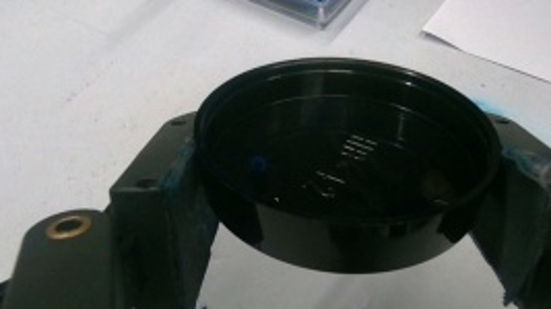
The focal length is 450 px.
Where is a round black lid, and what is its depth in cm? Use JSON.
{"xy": [345, 167], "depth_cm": 10.5}
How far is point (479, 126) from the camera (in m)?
0.099
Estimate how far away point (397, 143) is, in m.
0.111
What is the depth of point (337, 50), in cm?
19.5
